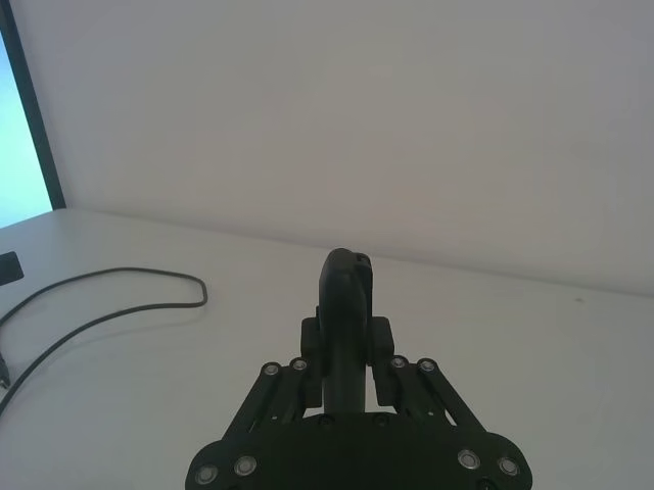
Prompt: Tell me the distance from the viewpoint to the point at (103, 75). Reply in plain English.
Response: The distance from the camera to the point at (103, 75) is 61 centimetres.

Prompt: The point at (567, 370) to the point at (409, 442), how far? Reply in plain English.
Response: A straight line from the point at (567, 370) to the point at (409, 442) would be 36 centimetres long.

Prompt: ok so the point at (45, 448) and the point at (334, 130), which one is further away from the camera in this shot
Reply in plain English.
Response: Of the point at (45, 448) and the point at (334, 130), the more remote from the camera is the point at (334, 130).

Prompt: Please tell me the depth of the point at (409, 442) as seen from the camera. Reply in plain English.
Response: The camera is separated from the point at (409, 442) by 11 centimetres.

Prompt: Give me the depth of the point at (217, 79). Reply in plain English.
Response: The camera is separated from the point at (217, 79) by 56 centimetres.

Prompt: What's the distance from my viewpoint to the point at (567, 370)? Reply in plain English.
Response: The z-distance from the camera to the point at (567, 370) is 39 centimetres.

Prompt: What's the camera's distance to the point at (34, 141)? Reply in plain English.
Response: The scene depth at the point at (34, 141) is 68 centimetres.

